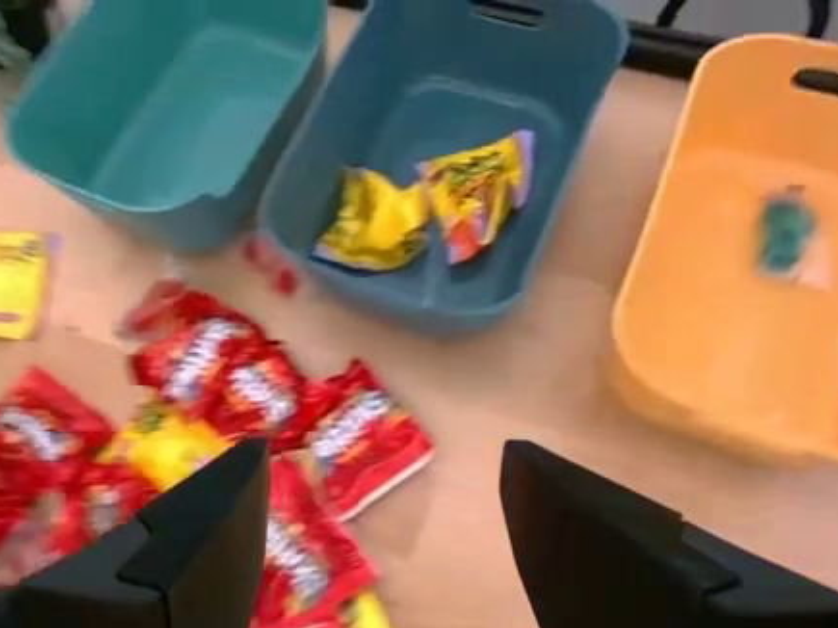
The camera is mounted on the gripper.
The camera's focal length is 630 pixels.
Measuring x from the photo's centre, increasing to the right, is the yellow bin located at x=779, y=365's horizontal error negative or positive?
Positive.
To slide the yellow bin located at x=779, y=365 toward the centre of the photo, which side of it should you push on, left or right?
Right.
